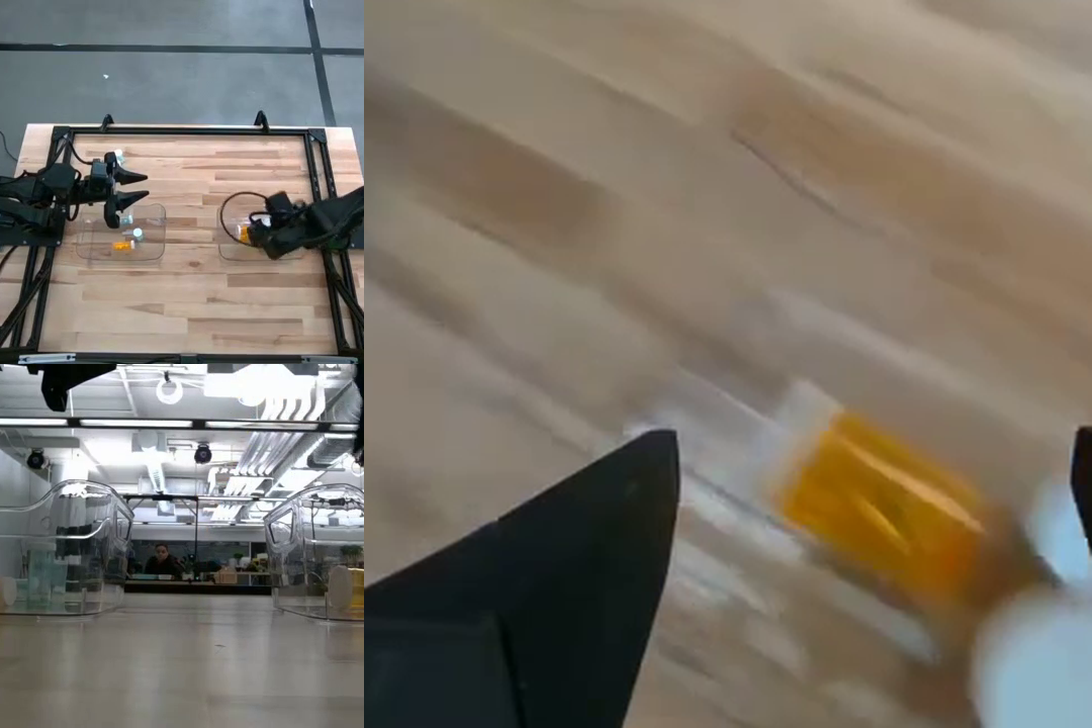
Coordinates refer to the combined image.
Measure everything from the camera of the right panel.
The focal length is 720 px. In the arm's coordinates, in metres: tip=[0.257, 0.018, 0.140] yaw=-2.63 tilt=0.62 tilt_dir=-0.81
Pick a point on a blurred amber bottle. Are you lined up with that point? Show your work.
Blurred amber bottle: at (882, 514)
Going straight down, the gripper lands at: (921, 484)
Offset right in the picture ≈ -0.014 m
Offset up in the picture ≈ -0.011 m
Picture right, in the arm's axes = (cos(yaw), sin(yaw)) = (cos(-2.63), sin(-2.63)) = (-0.872, -0.490)
Picture up, in the arm's axes = (-sin(yaw), cos(yaw)) = (0.490, -0.872)
Move = offset right × picture right + offset up × picture up = -0.014 × (-0.872, -0.490) + (-0.011) × (0.490, -0.872) = (0.007, 0.016) m
Goal = tip + move = (0.257, 0.018) + (0.007, 0.016) = (0.264, 0.034) m
Distance to move = √(0.007² + 0.016²) = 0.017 m
Lined up (within 0.02 m)? 0.017 < 0.02, so yes
